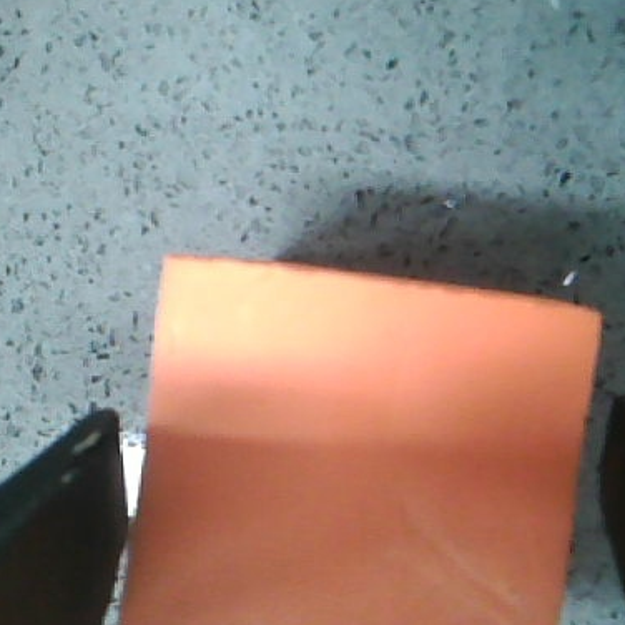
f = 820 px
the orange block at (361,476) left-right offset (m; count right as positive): -0.003
